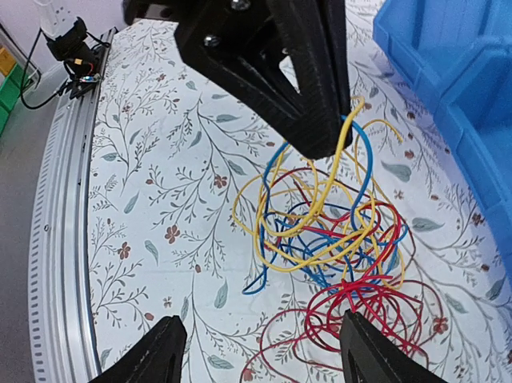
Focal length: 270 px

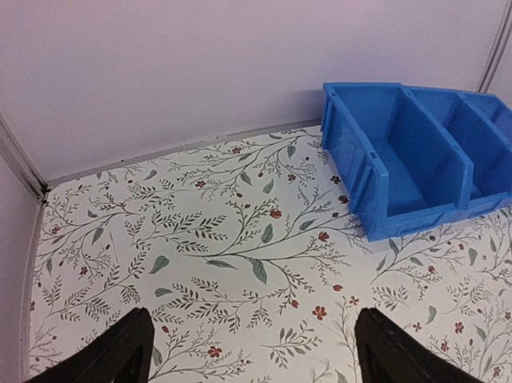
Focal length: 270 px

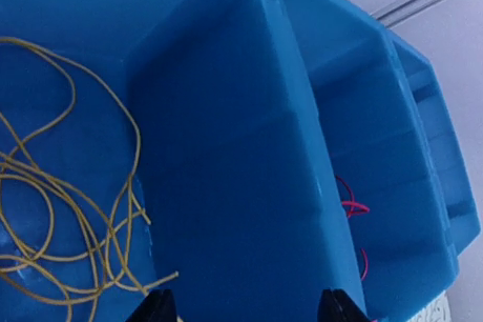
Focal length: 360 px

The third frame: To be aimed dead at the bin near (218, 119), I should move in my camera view up.
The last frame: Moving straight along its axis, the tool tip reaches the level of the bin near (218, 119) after 3.1 inches.
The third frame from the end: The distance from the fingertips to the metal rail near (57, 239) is 13.5 inches.
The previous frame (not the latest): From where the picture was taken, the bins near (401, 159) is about 17.2 inches away.
